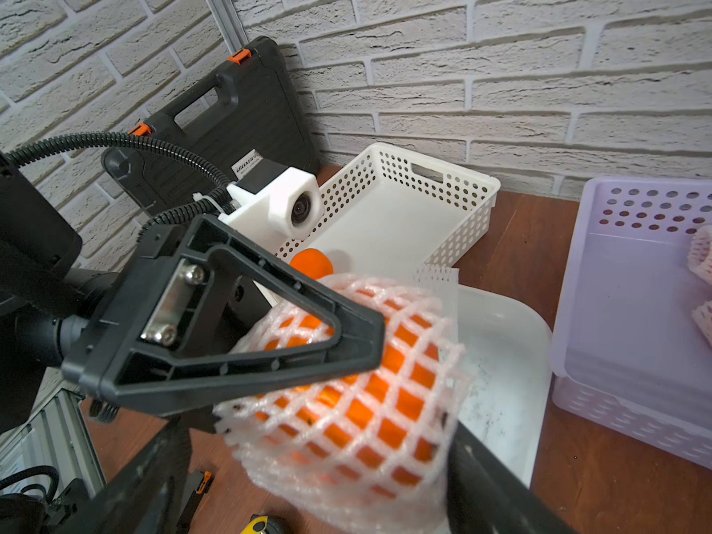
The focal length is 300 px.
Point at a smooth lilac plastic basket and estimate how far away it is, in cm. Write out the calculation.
Position in the image: (643, 377)
Edges: (652, 179), (652, 444)
Apparent span = 444 - 179 = 265 px
Real span ~ 25.4 cm
Distance from the camera = focal length * real span / apparent span = 300 * 25.4 / 265 = 28.8 cm
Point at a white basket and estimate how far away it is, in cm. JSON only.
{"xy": [418, 219], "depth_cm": 52.0}
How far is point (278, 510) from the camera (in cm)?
34.7
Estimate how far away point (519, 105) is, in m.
0.41
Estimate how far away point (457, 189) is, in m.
0.47
